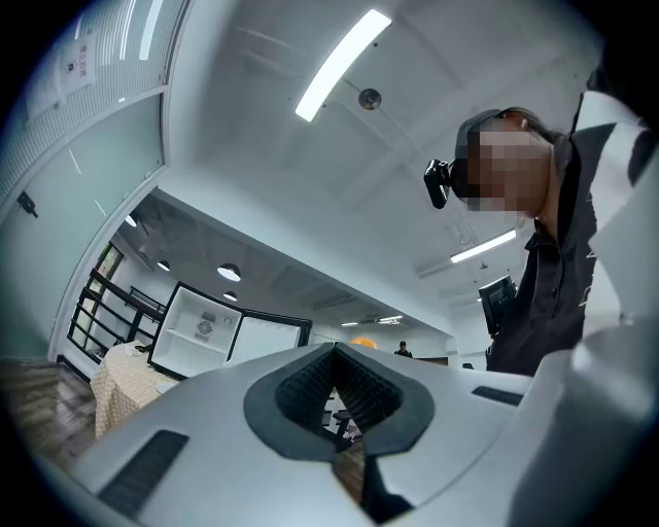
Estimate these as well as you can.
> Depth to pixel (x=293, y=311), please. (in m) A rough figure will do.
The camera is 5.3 m from pixel (x=293, y=311).
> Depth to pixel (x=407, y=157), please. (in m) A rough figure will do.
The camera is 2.0 m from pixel (x=407, y=157).
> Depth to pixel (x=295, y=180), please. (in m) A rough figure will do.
The camera is 2.5 m from pixel (x=295, y=180).
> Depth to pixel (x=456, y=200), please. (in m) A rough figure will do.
The camera is 2.2 m from pixel (x=456, y=200).
